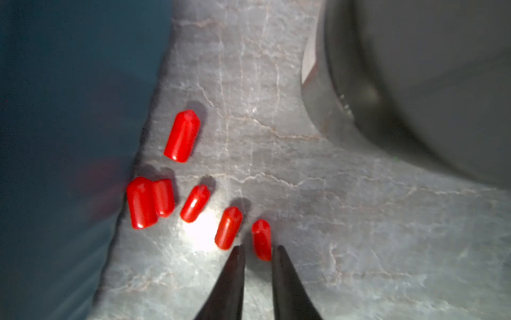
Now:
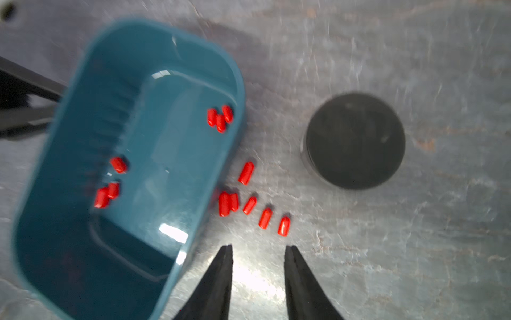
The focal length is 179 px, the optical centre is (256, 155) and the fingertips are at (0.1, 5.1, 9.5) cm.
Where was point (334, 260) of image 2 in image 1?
[361, 295]
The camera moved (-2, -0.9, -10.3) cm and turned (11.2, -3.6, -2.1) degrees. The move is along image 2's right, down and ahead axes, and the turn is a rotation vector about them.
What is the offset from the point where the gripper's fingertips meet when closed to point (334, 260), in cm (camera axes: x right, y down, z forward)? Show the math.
In image 1: (361, 295)
Lens distortion: small
Without the rotation = (361, 295) rotated by (-11.2, 3.6, 2.1) degrees = (394, 377)
Shift in y = 377 - 260 = 117 px
Pixels from centre = 377 - 155 = 222 px
Depth = (focal length * move down - pixels from centre * move ahead) / shift = (179 * (-0.9) - 222 * (-10.3)) / 117 = (-161.1 - (-2286.6)) / 117 = 2125.5 / 117 = 18.2 cm
Right of the camera: about 7.9 cm
Down from the camera: about 9.9 cm
Offset = (right, down, depth) - fingertips = (7.9, 9.9, 18.2) - (0.1, 5.1, 9.5) = (7.8, 4.8, 8.7) cm
Is that point where the fingertips would close? no
